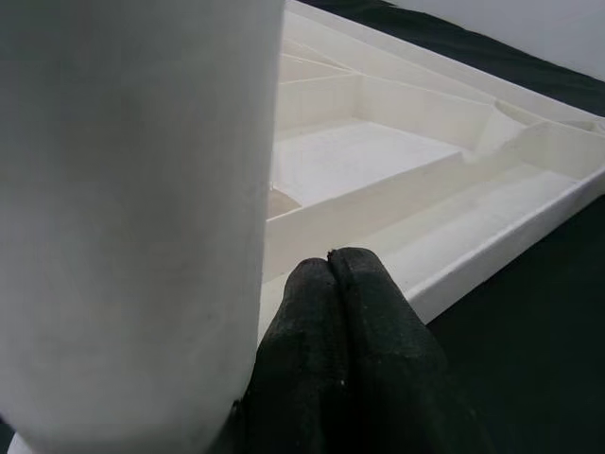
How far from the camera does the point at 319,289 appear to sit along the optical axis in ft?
0.248

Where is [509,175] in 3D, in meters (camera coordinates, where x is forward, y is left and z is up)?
(0.276, -0.146, 0.036)

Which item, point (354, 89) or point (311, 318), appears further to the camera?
point (354, 89)

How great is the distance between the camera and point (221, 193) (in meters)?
0.061

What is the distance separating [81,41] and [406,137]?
0.949 ft

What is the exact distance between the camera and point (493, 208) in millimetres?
241

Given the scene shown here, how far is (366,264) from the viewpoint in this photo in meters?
0.084

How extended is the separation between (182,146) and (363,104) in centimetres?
29.5

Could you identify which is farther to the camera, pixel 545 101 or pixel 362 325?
pixel 545 101

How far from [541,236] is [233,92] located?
0.749 feet

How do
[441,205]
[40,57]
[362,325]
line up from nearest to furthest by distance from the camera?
[40,57] → [362,325] → [441,205]

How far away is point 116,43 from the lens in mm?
45

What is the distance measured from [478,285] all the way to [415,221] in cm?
5.1

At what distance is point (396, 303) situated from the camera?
7.1cm

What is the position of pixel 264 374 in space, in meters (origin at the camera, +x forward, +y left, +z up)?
(0.060, 0.007, -0.023)

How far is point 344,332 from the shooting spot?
0.067 m

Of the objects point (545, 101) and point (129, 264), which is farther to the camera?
point (545, 101)

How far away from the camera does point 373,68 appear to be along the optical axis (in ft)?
1.141

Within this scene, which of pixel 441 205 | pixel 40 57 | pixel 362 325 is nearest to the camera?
pixel 40 57

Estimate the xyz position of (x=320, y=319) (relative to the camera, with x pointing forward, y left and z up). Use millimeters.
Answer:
(67, -3, -16)

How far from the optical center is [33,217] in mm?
48

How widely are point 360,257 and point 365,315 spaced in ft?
0.076

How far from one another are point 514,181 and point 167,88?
275 millimetres
